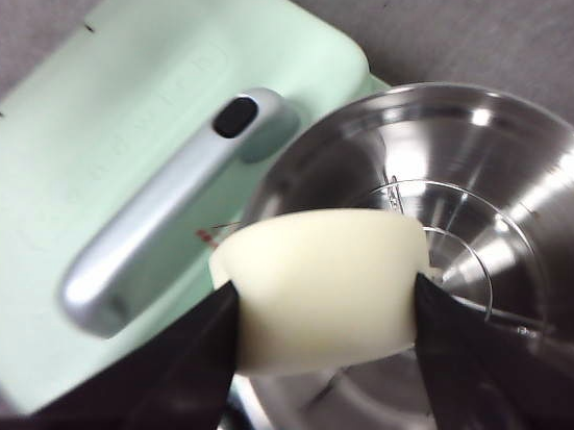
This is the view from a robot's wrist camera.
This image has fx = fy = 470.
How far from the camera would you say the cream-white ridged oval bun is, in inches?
4.2
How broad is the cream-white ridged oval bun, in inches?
1.9
